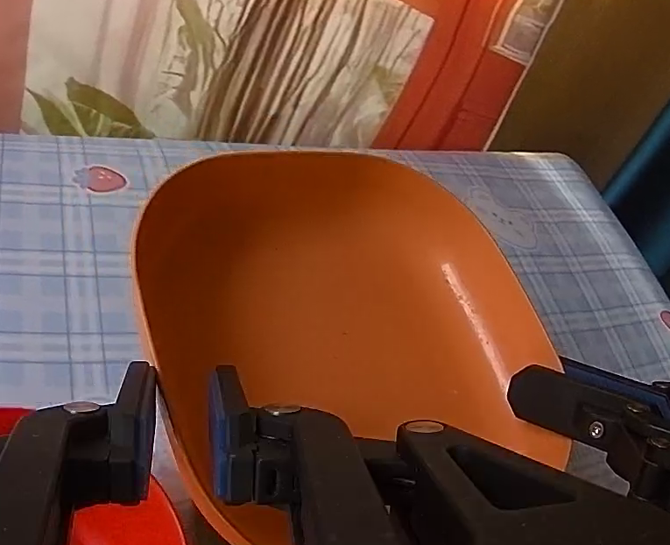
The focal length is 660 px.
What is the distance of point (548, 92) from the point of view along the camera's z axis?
66.4 cm

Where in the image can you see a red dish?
(130,526)

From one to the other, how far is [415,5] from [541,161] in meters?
0.20

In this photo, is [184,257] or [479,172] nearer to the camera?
[184,257]

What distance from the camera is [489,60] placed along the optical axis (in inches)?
19.83

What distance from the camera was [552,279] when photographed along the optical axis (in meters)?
0.47

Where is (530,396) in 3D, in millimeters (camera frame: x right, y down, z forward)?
(69, 43, 218)

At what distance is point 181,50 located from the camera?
442 millimetres

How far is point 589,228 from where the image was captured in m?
0.54

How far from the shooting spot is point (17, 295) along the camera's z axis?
29.3cm

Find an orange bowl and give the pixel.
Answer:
(331, 298)

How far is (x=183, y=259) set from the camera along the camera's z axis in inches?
7.92

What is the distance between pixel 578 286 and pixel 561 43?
28.3 cm

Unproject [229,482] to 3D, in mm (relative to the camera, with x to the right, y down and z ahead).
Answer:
(-16, 35, 106)

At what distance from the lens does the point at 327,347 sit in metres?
0.22

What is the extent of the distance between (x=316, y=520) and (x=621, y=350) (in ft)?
1.43

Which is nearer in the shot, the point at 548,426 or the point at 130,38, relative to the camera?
the point at 548,426

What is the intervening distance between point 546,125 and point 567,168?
130 mm

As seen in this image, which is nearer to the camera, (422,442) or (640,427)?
(422,442)
